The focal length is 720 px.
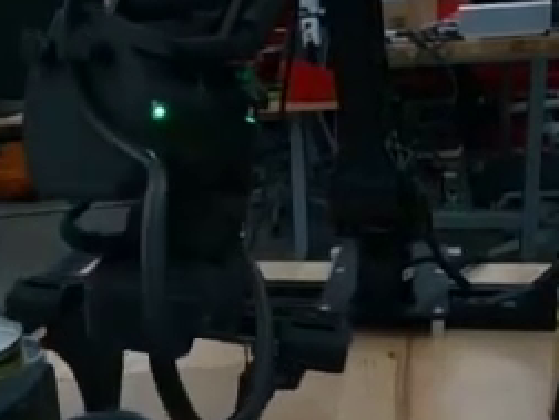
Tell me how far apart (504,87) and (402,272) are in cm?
233.3

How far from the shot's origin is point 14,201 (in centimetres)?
380.2

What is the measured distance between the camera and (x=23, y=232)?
3.729 m

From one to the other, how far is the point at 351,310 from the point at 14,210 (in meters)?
3.398

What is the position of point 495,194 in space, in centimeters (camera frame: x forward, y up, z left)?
(290.9, 5.7, -86.1)

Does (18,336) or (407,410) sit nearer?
(18,336)

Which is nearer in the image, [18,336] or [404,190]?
[18,336]

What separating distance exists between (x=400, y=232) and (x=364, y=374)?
145mm

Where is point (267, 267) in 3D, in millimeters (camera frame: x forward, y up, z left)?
(857, -70, 15)

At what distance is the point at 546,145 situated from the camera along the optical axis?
110.44 inches

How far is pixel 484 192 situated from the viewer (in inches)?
114.97

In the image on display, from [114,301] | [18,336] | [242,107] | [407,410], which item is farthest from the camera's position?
[407,410]

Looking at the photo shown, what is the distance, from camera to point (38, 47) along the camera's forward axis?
0.962 feet

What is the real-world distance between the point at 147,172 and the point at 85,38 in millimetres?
58

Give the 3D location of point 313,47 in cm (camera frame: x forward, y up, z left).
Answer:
(266.1, 57.7, -12.1)

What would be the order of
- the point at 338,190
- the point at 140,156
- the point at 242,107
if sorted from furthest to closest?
the point at 338,190 → the point at 242,107 → the point at 140,156

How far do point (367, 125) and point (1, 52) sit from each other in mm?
3549

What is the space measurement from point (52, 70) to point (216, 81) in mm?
70

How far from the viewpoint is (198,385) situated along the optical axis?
528 mm

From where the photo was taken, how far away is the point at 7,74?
3730 millimetres

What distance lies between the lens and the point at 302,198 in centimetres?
307.1

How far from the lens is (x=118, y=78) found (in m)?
0.286

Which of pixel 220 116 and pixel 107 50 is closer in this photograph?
pixel 107 50
